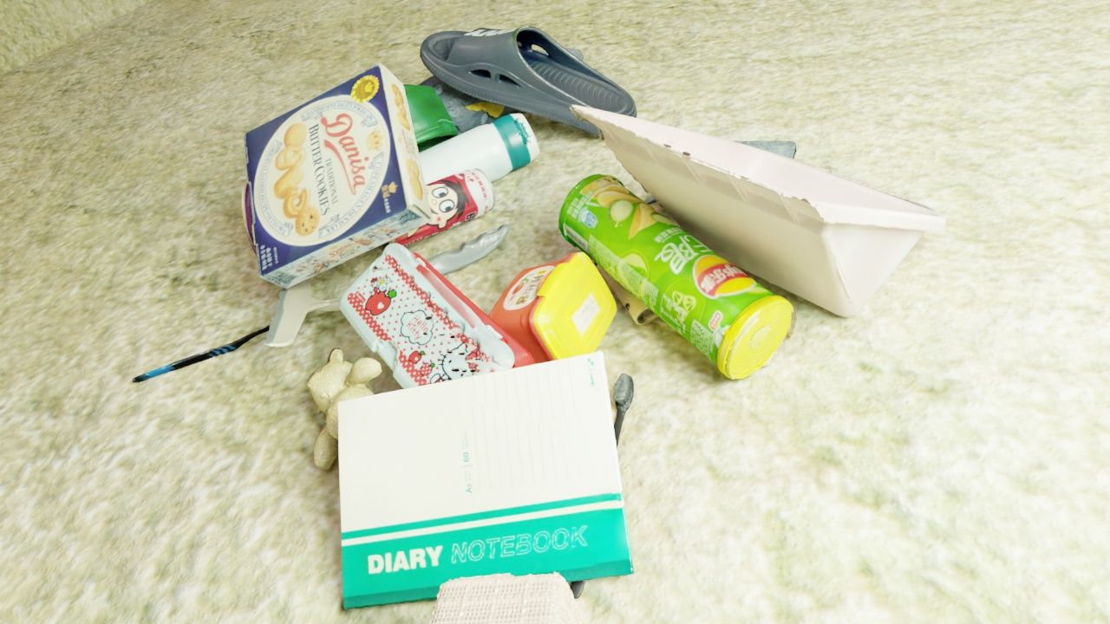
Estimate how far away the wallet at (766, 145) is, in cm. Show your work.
Opposite edges: (647, 195), (796, 146)
True size parallel to the image plane ≈ 15.7 cm
Apparent size = sqrt((796 - 647)^2 + (195 - 146)^2) = 157 px
Focal length ≈ 800 px
Depth = focal length * true size / apparent size = 800 * 15.7 / 157 = 80.0 cm
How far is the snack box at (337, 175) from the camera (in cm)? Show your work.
Opposite edges: (246, 218), (415, 140)
True size parallel to the image plane ≈ 19.1 cm
Apparent size = sqrt((415 - 246)^2 + (218 - 140)^2) = 186 px
Depth = focal length * true size / apparent size = 800 * 19.1 / 186 = 82.2 cm
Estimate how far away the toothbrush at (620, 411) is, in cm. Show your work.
Opposite edges: (629, 375), (574, 597)
True size parallel to the image plane ≈ 16.5 cm
Apparent size = sqrt((629 - 574)^2 + (597 - 375)^2) = 229 px
Depth = focal length * true size / apparent size = 800 * 16.5 / 229 = 57.6 cm
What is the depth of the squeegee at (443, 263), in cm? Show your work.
Opposite edges: (267, 333), (507, 226)
True size parallel to the image plane ≈ 27.0 cm
Apparent size = sqrt((507 - 267)^2 + (333 - 226)^2) = 263 px
Depth = focal length * true size / apparent size = 800 * 27.0 / 263 = 82.1 cm
